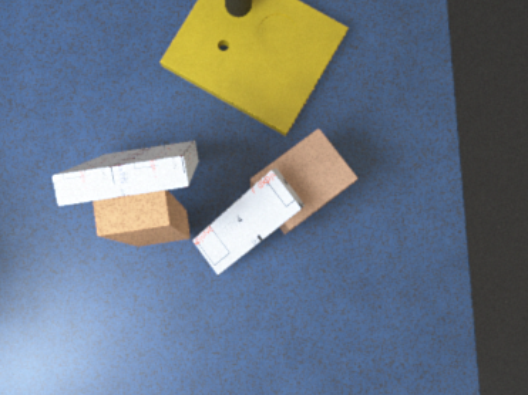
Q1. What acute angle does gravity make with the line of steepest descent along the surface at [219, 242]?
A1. 49 deg

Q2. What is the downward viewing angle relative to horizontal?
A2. 82 deg

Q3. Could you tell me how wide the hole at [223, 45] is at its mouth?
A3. 0.014 metres

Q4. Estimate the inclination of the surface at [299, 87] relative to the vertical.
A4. 90 deg

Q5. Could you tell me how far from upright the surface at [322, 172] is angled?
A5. 90 deg

